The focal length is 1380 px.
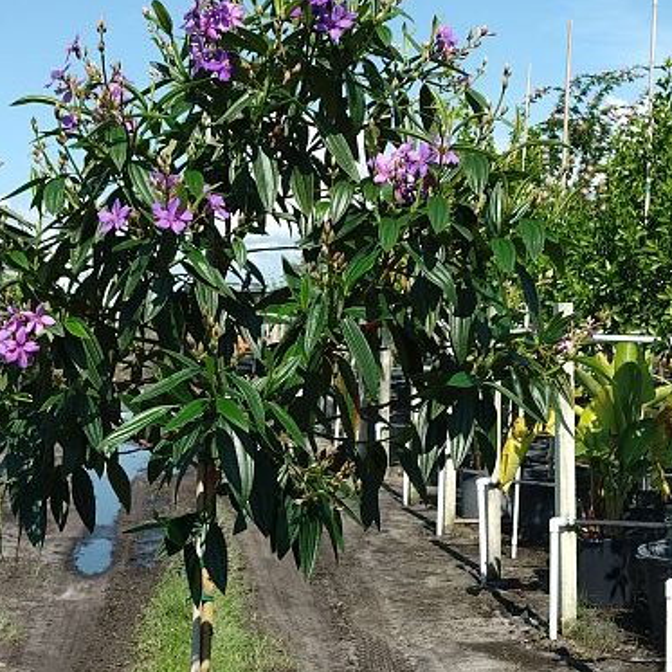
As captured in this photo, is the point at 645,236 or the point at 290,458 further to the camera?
the point at 645,236

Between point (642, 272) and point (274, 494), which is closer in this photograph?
point (274, 494)

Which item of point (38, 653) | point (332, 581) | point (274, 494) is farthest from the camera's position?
point (332, 581)

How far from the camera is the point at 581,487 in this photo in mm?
11404

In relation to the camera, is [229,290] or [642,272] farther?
[642,272]

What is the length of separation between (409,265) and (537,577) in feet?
24.0

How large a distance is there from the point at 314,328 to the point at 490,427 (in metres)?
0.61

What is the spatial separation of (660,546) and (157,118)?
580cm

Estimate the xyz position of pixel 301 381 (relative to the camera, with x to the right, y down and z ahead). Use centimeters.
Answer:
(-8, 11, 328)

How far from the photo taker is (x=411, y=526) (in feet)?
42.6

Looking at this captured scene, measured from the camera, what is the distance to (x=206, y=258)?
311 cm

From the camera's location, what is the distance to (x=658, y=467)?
31.4 ft

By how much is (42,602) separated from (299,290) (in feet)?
22.7

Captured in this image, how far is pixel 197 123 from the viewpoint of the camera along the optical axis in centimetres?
334

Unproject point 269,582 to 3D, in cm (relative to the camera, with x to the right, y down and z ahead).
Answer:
(-50, 184, 1021)

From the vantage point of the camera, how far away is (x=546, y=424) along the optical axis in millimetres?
3164

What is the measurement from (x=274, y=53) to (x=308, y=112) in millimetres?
167

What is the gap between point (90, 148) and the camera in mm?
3235

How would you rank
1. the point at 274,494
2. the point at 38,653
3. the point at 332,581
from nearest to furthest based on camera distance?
the point at 274,494 < the point at 38,653 < the point at 332,581

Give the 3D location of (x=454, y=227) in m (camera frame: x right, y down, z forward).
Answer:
(0.27, -0.25, 3.19)

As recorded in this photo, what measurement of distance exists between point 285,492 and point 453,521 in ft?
31.9

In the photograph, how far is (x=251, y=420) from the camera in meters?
2.86

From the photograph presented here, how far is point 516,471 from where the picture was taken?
1068 cm
